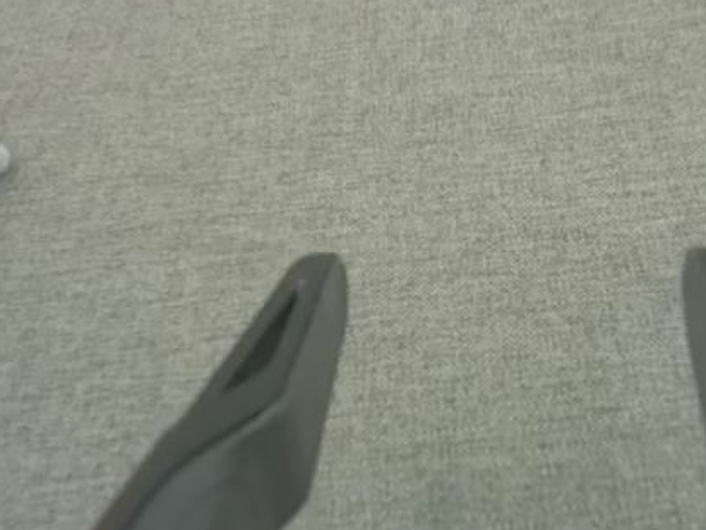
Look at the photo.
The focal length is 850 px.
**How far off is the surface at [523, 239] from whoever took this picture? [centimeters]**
15.6 centimeters

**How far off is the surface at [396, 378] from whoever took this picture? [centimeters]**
14.7 centimeters

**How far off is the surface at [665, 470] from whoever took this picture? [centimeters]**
12.7 centimeters

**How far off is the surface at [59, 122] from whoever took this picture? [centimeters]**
20.6 centimeters

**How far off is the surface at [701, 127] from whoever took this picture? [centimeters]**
16.2 centimeters

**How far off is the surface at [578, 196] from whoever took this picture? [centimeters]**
15.9 centimeters

